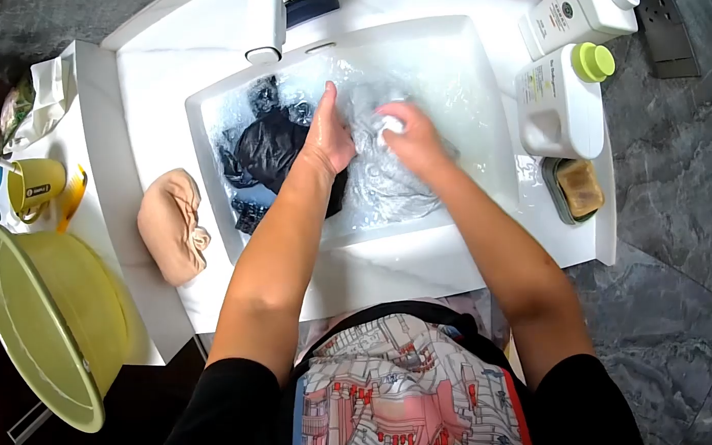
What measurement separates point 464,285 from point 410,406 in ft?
1.083

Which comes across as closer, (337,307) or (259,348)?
(259,348)

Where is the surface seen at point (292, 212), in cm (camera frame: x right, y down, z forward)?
(-7.6, -1.3, 37.2)

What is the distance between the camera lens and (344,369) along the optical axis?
0.264 meters

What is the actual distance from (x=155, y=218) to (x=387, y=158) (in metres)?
0.394

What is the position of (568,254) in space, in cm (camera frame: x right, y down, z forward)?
(36.7, 4.4, 44.9)

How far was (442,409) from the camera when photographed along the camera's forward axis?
207 mm

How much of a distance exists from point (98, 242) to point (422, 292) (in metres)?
0.562

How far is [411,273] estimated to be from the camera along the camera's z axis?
0.502 metres

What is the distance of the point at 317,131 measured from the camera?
0.426 metres

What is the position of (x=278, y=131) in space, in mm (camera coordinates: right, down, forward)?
(-123, -150, 489)

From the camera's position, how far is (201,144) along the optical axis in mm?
501

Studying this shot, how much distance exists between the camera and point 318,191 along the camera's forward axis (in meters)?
0.405

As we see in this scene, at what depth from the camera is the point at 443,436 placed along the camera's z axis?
171 mm

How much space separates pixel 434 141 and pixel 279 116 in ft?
0.845

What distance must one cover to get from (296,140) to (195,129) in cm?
18.6

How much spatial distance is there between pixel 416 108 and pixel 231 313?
35.1 centimetres

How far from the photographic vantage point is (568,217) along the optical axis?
0.440 metres

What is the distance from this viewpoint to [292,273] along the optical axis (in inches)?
13.35
